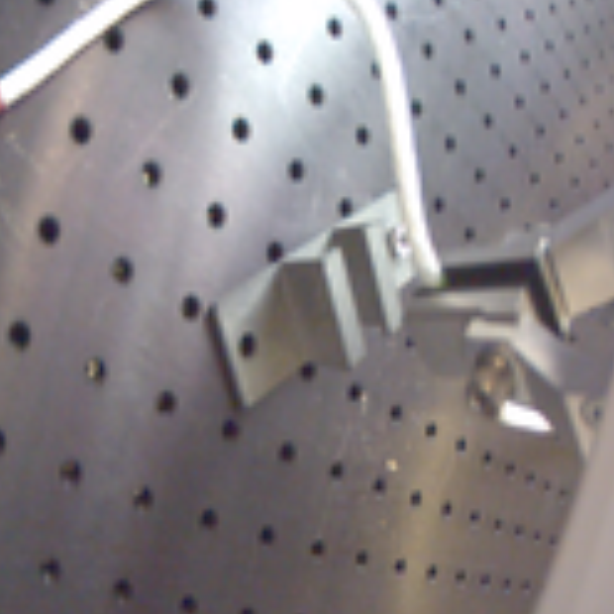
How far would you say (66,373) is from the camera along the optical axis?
14.9 centimetres

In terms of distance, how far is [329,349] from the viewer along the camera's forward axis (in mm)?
182

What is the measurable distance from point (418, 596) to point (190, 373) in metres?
0.15

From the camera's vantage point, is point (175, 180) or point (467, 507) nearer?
point (175, 180)

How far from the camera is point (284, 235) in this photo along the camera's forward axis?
194 millimetres

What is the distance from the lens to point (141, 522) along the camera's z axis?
164mm

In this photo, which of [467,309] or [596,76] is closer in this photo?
[467,309]

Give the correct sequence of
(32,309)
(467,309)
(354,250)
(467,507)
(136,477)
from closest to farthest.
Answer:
(467,309) < (32,309) < (136,477) < (354,250) < (467,507)

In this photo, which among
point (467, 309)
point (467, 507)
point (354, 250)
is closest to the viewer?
point (467, 309)

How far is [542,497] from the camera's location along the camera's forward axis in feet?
1.02

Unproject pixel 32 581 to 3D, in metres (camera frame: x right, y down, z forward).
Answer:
(-0.088, 0.066, 0.142)

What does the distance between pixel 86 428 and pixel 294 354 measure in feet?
0.26

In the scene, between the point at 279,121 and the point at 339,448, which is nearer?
the point at 279,121

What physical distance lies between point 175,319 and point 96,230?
3.5cm

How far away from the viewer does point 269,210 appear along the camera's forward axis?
0.19 m

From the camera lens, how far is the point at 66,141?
0.15 metres

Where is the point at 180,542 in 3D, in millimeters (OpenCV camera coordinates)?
(-44, 62, 172)

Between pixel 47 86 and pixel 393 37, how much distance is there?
0.493ft

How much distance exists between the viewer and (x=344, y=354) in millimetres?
175

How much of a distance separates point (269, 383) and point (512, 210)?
0.17 meters

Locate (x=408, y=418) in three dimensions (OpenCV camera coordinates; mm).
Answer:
(47, 38, 234)

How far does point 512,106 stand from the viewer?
10.98 inches

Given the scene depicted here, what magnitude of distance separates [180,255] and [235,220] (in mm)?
22
